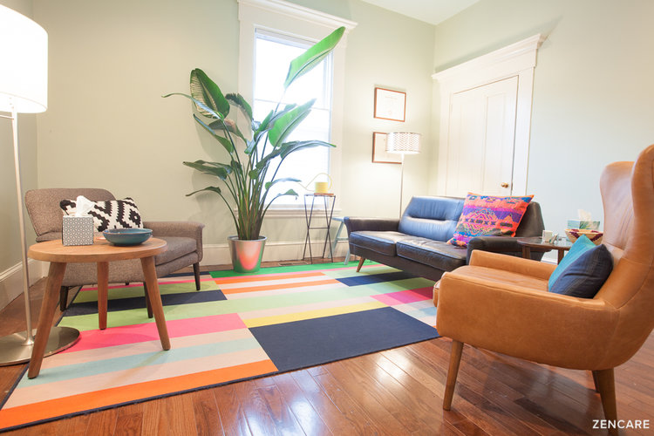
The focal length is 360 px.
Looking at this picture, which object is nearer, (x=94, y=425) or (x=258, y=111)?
(x=94, y=425)

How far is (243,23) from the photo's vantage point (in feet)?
12.3

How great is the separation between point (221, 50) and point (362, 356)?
11.0 feet

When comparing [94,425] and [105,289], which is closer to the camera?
[94,425]

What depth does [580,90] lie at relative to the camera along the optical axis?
332 centimetres

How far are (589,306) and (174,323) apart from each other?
202cm

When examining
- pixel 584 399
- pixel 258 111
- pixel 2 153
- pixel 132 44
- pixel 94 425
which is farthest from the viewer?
pixel 258 111

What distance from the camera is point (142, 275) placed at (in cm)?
224

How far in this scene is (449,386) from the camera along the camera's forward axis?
137 cm

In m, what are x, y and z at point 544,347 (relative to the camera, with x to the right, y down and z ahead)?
(0.75, 0.45, 1.23)

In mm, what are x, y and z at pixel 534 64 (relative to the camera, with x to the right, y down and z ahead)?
(2146, -1586, 3703)

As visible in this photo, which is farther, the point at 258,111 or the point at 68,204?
the point at 258,111

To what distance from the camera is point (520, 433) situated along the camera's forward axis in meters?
1.24

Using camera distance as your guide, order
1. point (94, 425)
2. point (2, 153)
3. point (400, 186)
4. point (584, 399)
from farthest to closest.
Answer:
point (400, 186), point (2, 153), point (584, 399), point (94, 425)

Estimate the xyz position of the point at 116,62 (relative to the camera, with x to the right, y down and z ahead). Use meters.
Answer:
(-1.94, -1.44, 3.30)

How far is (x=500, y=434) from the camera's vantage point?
124cm

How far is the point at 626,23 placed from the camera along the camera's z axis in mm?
2984

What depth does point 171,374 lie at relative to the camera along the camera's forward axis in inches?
60.8

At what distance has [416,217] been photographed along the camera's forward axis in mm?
3686

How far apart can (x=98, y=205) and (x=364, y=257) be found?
225 cm

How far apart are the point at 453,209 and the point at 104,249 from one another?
2.75 m

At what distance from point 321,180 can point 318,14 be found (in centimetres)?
188

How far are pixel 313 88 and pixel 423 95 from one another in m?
1.65
